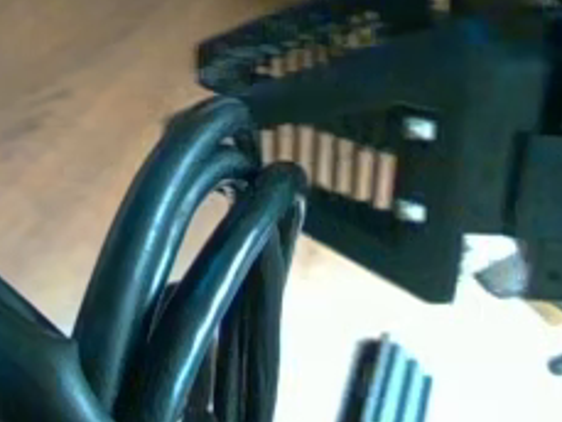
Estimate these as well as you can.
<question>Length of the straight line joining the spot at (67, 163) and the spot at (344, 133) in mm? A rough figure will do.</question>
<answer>408</answer>
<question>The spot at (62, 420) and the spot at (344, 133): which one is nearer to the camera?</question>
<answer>spot at (62, 420)</answer>
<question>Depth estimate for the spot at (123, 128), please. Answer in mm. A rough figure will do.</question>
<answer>627</answer>
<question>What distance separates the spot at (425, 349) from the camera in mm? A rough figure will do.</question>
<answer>745</answer>
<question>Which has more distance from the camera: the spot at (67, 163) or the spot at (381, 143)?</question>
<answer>spot at (67, 163)</answer>
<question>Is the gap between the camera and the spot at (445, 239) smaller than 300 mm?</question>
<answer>yes</answer>
